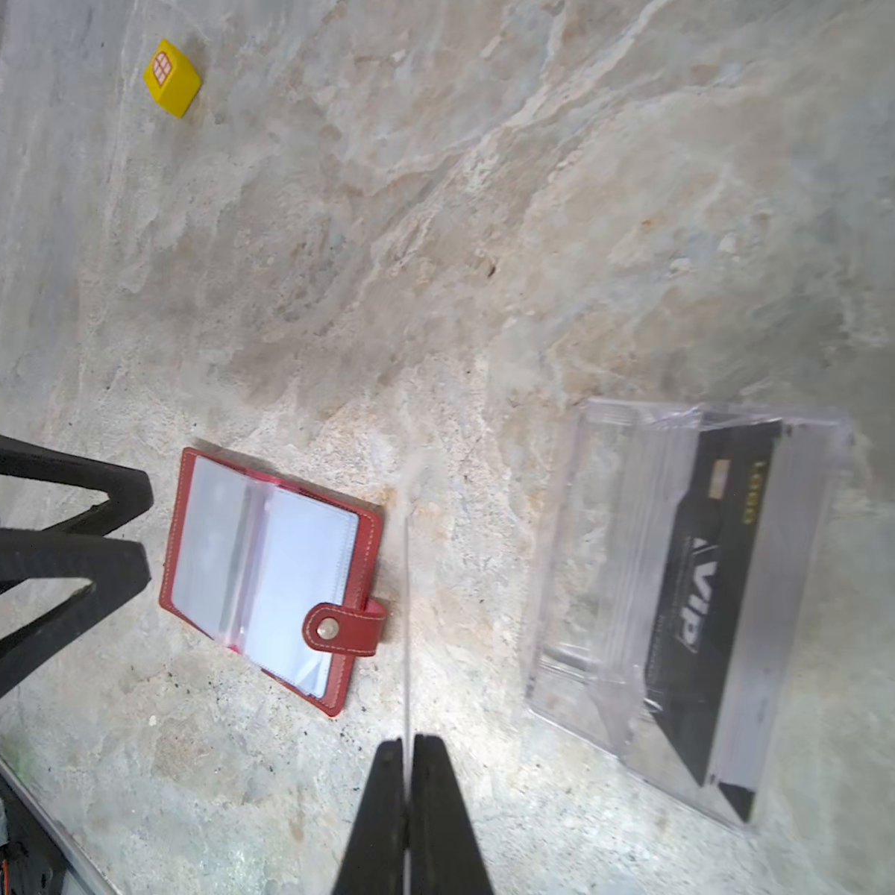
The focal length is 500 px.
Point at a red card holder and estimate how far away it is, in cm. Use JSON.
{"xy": [262, 573], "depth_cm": 28.8}
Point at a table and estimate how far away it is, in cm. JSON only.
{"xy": [573, 232], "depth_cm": 21.8}
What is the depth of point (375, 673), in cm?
26.3
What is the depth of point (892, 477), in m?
0.164
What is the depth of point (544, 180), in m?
0.225
